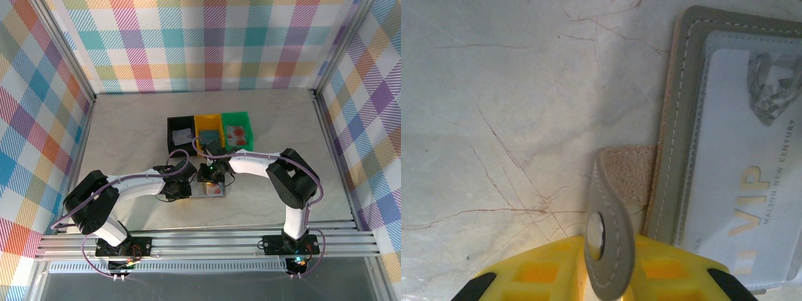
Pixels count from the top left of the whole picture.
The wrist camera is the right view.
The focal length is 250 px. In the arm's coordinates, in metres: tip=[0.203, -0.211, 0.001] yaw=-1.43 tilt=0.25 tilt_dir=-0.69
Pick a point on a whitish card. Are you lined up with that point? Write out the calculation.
Whitish card: pixel (739, 157)
Where the gripper would land: (599, 244)
Error right in the picture: about 0.048 m
Error up in the picture: about 0.034 m
Picture right, in the arm's axes = (cos(yaw), sin(yaw)) = (cos(-1.43), sin(-1.43)) = (0.140, -0.990)
Picture up, in the arm's axes = (-sin(yaw), cos(yaw)) = (0.990, 0.140)
Move = error right * picture right + error up * picture up = 0.048 * (0.140, -0.990) + 0.034 * (0.990, 0.140) = (0.040, -0.043) m
New position = tip + move = (0.203, -0.211) + (0.040, -0.043) = (0.243, -0.254) m
Length of the move = sqrt(0.040^2 + (-0.043)^2) = 0.059 m
Lined up (within 0.02 m)? 0.059 >= 0.02, so no
